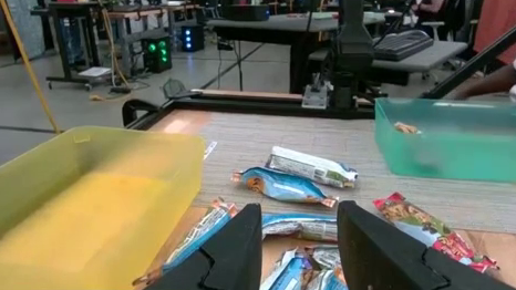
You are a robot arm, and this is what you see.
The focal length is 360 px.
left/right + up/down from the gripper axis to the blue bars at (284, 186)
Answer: right by 0.013 m, down by 0.133 m
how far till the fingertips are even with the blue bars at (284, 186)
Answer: 0.296 m
